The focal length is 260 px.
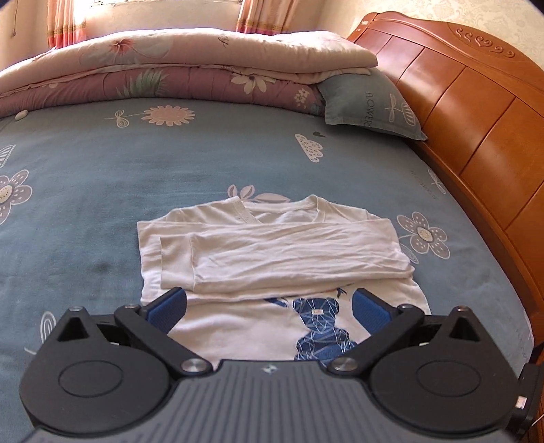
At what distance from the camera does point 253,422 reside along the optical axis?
41mm

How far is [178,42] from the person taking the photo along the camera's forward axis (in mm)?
613

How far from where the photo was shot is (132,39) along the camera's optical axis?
0.565 meters

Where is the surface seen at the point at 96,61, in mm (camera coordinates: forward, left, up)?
(553, 560, 519)

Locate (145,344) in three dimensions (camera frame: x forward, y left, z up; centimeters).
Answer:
(6.6, 4.0, -3.8)

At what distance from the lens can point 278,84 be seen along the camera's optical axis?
79.5 cm

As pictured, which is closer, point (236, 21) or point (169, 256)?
point (169, 256)

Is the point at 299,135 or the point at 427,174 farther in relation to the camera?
the point at 427,174

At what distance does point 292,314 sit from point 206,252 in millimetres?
149

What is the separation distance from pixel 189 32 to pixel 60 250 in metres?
0.735

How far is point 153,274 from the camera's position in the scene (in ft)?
1.015

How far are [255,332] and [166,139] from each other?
1.549ft

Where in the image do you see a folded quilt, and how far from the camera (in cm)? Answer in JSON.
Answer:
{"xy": [176, 77], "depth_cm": 68.0}

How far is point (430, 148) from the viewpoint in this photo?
840 millimetres

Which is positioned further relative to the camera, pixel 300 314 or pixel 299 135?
pixel 299 135

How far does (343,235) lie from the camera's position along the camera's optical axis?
1.457 feet

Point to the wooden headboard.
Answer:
(478, 111)

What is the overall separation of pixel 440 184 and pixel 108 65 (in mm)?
1208

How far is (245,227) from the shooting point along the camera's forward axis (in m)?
0.406
